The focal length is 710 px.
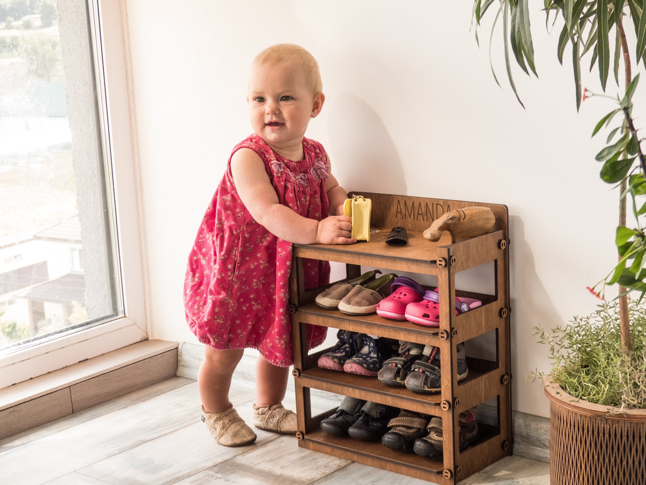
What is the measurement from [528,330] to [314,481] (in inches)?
23.4

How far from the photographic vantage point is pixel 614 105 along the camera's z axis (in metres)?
1.42

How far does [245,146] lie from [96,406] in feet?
3.20

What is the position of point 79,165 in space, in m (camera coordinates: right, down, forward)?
(-0.76, -0.24, 2.20)

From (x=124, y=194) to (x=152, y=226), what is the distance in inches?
5.3

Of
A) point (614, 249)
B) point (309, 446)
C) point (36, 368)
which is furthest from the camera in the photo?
point (36, 368)

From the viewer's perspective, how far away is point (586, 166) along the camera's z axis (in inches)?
58.9

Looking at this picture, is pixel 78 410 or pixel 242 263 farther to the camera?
pixel 78 410

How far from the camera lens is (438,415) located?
4.91ft

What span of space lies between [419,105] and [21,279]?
49.3 inches

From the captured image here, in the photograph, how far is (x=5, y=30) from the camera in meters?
1.97

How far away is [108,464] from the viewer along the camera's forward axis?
1742 millimetres

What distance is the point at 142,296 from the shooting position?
2.37 metres

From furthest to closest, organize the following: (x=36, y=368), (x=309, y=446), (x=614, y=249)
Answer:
1. (x=36, y=368)
2. (x=309, y=446)
3. (x=614, y=249)

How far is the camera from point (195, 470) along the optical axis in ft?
5.54

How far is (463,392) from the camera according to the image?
152 cm

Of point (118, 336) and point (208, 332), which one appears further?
point (118, 336)

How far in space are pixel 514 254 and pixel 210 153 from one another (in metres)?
0.98

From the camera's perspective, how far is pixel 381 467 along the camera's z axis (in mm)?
1630

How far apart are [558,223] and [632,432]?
49cm

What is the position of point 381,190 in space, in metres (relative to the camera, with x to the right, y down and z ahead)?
(0.15, -0.13, 1.82)

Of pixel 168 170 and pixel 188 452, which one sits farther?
pixel 168 170

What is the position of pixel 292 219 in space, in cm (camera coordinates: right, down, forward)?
(-7, -5, 161)
